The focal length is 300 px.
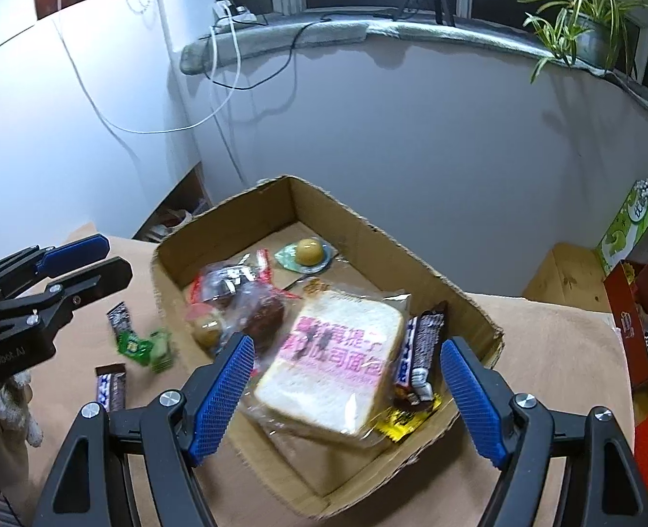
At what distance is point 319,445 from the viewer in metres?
0.184

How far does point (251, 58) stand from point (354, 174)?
0.346m

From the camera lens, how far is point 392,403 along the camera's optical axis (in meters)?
0.183

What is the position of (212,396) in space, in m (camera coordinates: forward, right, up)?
(0.079, -0.034, -0.039)

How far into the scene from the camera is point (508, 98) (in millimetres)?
409

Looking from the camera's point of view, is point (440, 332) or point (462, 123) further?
point (462, 123)

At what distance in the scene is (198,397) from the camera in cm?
7.7

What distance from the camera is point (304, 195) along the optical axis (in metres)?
0.300

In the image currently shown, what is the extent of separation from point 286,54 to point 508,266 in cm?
75.1

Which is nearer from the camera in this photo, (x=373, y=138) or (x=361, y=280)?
(x=361, y=280)

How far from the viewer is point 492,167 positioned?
1.723 feet

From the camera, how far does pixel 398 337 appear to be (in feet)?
0.636

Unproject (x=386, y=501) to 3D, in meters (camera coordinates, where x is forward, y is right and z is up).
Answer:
(0.158, 0.040, -0.168)

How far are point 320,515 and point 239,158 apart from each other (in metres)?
0.745

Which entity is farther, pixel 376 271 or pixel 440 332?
pixel 376 271

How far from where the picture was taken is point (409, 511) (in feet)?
0.492

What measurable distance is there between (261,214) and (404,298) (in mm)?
182
